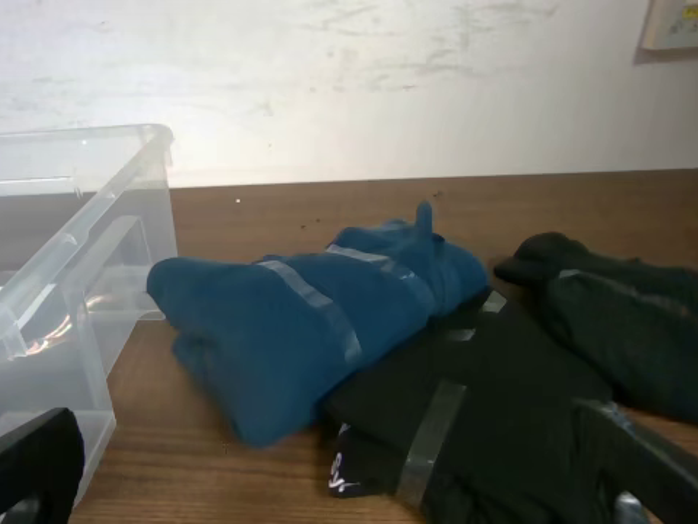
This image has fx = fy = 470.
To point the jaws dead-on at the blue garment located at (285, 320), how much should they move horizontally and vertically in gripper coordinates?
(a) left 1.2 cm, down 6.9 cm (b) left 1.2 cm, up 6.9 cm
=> a
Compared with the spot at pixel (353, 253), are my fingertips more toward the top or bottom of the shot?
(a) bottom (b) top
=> a
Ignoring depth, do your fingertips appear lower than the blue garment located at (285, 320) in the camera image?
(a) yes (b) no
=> a
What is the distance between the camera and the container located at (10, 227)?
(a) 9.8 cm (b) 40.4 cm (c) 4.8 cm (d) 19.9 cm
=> b
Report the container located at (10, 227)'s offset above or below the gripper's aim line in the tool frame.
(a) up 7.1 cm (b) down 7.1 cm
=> b
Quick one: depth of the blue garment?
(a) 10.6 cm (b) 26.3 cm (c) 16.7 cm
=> b
